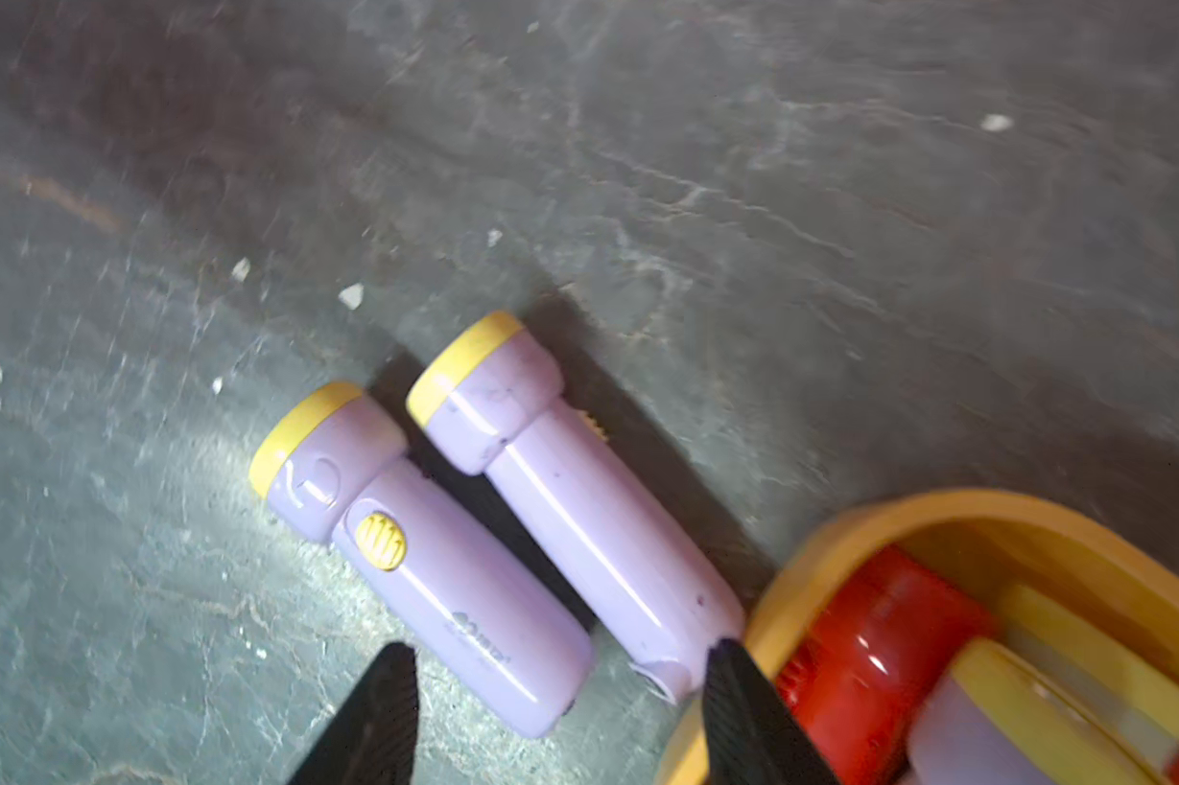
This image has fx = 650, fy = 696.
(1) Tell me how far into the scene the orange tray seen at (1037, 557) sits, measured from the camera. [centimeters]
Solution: About 17.0 cm
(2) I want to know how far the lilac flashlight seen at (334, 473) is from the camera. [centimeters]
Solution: About 19.8 cm
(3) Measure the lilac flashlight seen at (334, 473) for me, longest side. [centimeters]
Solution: About 11.8 cm
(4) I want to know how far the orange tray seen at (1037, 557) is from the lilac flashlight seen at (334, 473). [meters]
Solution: About 0.197 m
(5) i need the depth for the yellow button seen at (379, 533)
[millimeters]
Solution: About 198 mm
